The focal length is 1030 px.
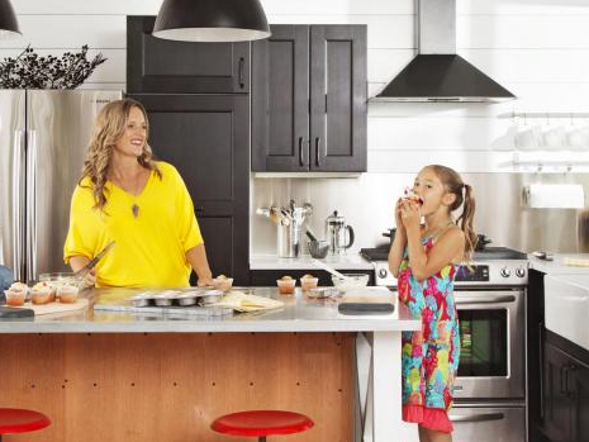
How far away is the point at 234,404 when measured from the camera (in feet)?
12.0

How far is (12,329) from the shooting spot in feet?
10.3

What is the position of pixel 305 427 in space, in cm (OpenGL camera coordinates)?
(3, -63, -319)

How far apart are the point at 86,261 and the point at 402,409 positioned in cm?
142

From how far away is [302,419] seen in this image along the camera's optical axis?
3222 millimetres

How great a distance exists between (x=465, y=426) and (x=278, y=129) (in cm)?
187

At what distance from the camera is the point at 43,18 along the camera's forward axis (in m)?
5.99

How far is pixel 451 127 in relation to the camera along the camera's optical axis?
616 centimetres

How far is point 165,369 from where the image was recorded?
3.64 m

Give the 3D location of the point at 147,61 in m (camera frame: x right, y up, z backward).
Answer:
(-0.78, 0.85, -5.46)

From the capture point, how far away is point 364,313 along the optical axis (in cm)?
336

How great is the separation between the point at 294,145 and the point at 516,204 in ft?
4.75

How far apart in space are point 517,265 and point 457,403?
0.79 metres

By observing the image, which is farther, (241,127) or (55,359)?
(241,127)

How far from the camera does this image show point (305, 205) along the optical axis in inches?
240

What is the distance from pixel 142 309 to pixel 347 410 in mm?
868

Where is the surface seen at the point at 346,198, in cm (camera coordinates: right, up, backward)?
(31, 14, -613)

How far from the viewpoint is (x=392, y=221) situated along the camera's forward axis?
616cm

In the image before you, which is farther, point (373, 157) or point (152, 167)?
point (373, 157)

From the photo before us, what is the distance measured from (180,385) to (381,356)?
0.73 m
